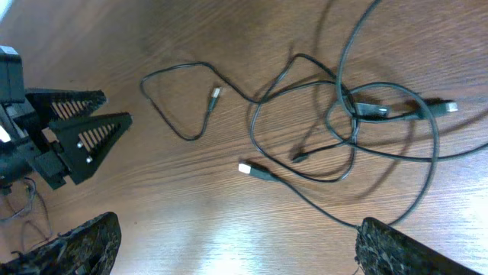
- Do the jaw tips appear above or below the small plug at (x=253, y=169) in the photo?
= Below.
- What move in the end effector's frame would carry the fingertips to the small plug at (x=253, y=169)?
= Right 0.5 inches, then down 3.7 inches, then forward 7.6 inches.
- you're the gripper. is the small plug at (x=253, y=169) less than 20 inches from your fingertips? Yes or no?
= Yes.
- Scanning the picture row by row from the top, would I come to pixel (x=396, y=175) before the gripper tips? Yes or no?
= Yes.
